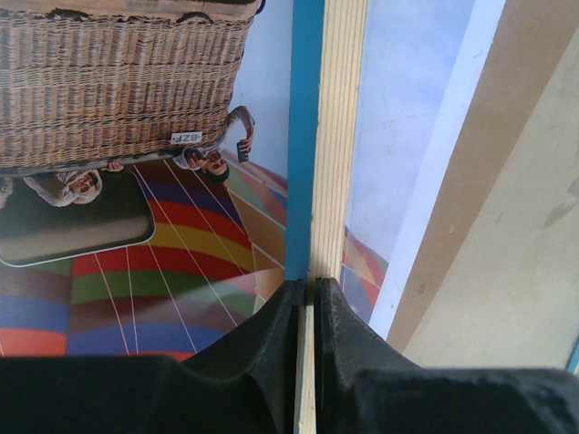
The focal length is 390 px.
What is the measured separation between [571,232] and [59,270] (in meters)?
0.311

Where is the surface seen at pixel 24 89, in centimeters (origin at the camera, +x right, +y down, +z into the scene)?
(-6.7, -3.2, 10.7)

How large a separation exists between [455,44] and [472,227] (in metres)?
0.102

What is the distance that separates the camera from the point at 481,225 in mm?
215

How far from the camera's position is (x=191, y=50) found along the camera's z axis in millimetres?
118

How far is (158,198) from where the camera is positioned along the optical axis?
0.131m

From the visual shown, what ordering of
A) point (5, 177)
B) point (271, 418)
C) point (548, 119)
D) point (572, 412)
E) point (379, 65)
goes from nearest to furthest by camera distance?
point (572, 412), point (271, 418), point (5, 177), point (379, 65), point (548, 119)

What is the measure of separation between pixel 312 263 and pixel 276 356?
65 millimetres

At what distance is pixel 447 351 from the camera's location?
25.1cm

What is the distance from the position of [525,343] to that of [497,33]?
25.6 cm

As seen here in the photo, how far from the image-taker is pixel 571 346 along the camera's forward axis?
35.2cm

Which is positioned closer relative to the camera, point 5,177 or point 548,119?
point 5,177

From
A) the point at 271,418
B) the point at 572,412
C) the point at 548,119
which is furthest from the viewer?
the point at 548,119

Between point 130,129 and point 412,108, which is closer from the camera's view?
point 130,129

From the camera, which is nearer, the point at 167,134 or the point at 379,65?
the point at 167,134

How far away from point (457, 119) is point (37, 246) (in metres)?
0.167

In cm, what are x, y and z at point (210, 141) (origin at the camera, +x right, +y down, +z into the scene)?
(-2.5, -2.5, 13.1)

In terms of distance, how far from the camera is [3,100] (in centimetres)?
10.6

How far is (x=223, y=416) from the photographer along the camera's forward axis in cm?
4.8

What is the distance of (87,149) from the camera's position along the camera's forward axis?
0.386 ft

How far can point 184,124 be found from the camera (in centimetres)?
12.6

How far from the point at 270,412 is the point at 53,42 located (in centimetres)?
10.3

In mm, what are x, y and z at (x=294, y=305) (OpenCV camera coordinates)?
(2, 26, 115)
